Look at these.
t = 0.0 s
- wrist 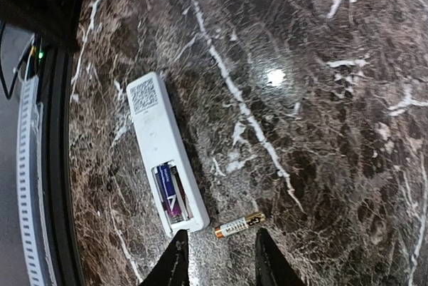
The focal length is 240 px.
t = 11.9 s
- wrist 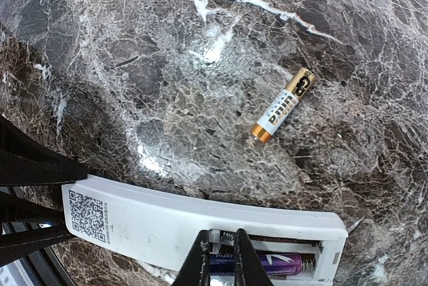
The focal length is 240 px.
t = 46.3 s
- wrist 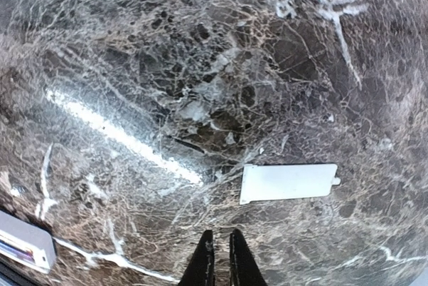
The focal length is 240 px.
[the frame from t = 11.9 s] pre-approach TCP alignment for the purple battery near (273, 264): right 2.3 cm; down 1.1 cm
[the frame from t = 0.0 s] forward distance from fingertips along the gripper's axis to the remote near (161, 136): 11.4 cm
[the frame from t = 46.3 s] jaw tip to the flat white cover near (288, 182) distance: 6.4 cm
